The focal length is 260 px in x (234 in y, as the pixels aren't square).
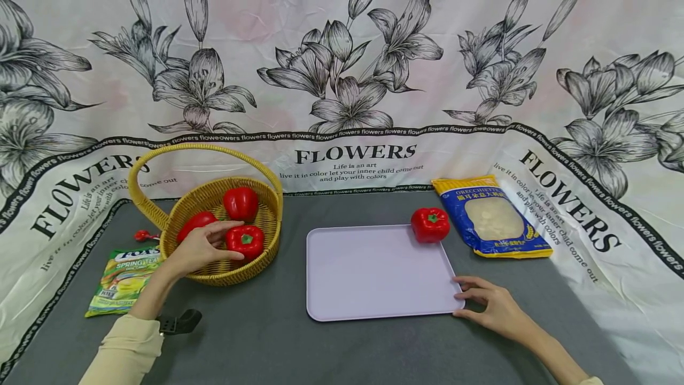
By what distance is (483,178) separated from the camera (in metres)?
0.743

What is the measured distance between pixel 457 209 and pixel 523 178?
0.218 meters

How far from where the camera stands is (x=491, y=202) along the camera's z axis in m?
0.657

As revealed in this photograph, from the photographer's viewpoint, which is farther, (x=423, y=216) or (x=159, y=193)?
(x=159, y=193)

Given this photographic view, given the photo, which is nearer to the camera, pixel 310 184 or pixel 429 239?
pixel 429 239

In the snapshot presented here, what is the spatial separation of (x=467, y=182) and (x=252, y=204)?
0.565 meters

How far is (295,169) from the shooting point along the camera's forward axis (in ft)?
2.140

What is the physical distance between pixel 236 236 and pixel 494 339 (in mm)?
508

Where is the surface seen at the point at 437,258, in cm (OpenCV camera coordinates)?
(22.1, 15.9, 57.1)

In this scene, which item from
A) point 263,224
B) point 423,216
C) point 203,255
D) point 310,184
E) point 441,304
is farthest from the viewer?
point 310,184

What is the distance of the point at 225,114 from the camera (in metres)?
0.523

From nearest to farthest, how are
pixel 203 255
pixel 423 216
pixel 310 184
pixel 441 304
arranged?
pixel 203 255 < pixel 441 304 < pixel 423 216 < pixel 310 184

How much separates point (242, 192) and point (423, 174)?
475mm

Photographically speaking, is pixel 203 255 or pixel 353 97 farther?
pixel 353 97

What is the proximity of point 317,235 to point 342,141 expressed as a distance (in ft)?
0.819

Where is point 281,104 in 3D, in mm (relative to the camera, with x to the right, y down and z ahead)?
(-111, -197, 519)

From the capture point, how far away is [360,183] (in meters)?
0.712

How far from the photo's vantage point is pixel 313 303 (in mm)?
485

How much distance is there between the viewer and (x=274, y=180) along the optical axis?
451mm

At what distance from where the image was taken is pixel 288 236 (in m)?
0.591

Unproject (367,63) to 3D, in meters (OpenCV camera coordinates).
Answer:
(0.056, -0.263, 0.475)

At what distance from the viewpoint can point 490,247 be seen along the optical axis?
0.572 m

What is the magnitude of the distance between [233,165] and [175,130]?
13.7 centimetres
